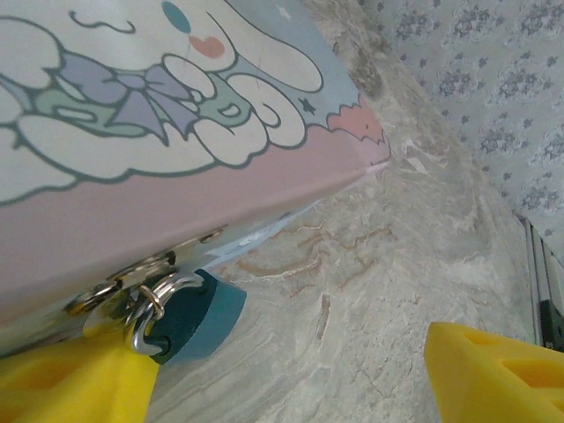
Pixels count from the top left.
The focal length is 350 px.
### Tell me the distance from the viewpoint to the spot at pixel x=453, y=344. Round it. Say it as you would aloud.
eight centimetres

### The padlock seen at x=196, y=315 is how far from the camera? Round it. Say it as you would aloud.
nine centimetres

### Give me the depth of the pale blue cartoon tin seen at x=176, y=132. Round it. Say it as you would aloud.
six centimetres

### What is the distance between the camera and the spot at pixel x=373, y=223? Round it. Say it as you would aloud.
twenty-four centimetres

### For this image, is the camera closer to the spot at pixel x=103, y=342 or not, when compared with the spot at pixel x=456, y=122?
yes

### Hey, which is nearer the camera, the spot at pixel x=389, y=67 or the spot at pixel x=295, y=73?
the spot at pixel x=295, y=73

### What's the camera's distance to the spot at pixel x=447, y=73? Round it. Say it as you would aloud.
fifty-four centimetres

